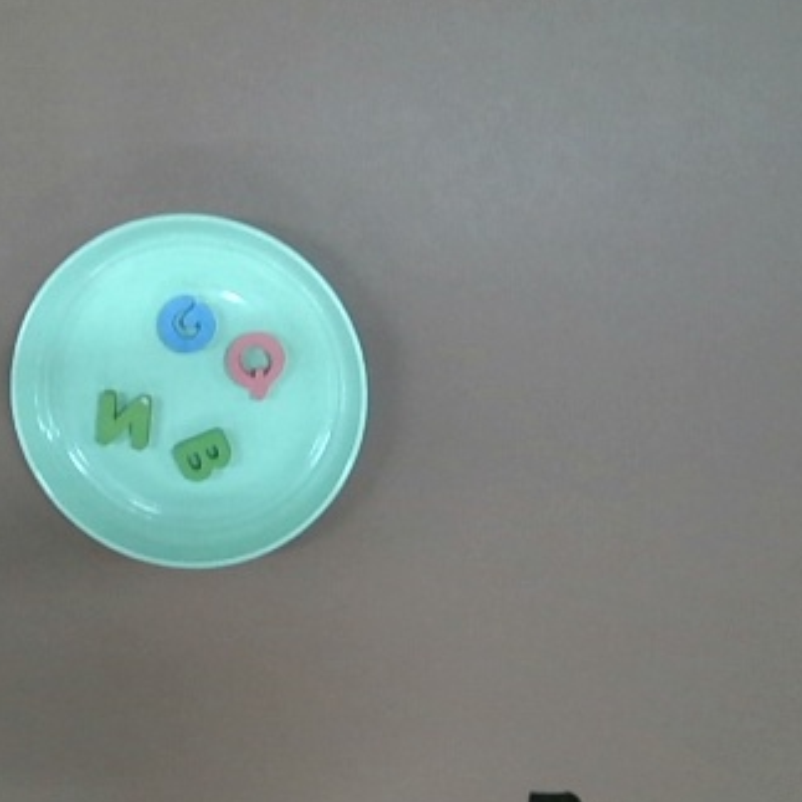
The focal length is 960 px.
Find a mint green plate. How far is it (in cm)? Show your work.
Pixel: (189, 448)
Edges: (13, 391), (366, 391)
Apparent span = 366 - 13 = 353 px
Real span: about 19.7 cm
Distance = focal length * real span / apparent span = 960 * 19.7 / 353 = 53.6 cm
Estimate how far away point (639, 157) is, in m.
0.527
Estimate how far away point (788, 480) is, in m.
0.566
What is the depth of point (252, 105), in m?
0.524
